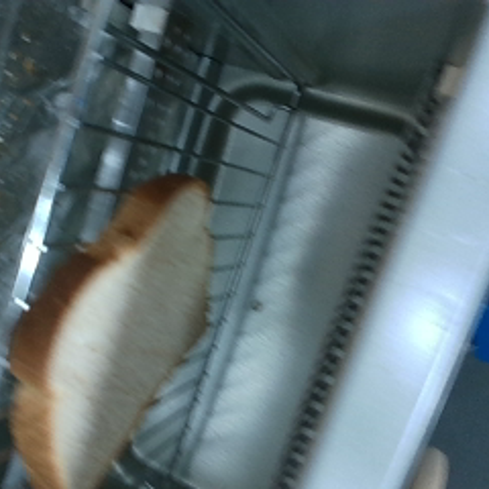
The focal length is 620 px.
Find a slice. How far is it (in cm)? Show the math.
Location: (119, 316)
Endpoints: (23, 456), (205, 188)
Apparent size = sqrt((205 - 23)^2 + (456 - 188)^2) = 324 px
Real size ≈ 10.9 cm
Distance from the camera = focal length * real size / apparent size = 620 * 10.9 / 324 = 20.9 cm
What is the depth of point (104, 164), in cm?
28.8
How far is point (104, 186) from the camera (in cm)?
29.1
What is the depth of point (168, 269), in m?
0.223
